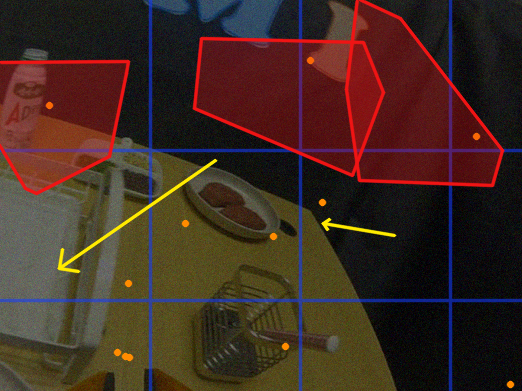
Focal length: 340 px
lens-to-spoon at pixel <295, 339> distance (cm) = 24
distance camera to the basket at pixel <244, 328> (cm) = 27
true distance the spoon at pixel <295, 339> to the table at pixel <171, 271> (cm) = 22
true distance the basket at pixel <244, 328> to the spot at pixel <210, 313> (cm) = 7
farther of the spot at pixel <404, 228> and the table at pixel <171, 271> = spot at pixel <404, 228>
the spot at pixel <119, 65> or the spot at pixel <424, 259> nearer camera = spot at pixel <119, 65>
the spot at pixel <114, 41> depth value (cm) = 72
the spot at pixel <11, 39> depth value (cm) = 59
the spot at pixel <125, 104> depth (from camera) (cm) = 81
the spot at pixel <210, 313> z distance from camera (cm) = 33
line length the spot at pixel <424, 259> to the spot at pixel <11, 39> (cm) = 132
